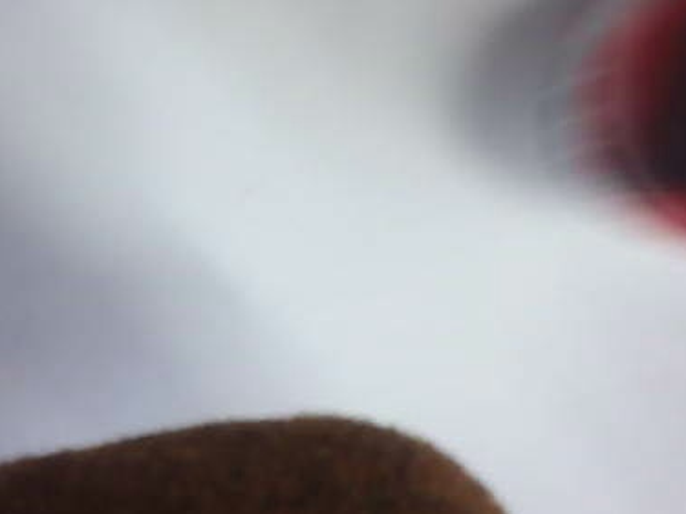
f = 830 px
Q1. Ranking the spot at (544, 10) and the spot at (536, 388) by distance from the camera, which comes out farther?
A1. spot at (536, 388)

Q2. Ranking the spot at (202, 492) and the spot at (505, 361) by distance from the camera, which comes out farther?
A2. spot at (505, 361)

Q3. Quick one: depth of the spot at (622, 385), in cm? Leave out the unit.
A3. 19.8

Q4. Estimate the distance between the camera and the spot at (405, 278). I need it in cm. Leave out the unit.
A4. 19.1

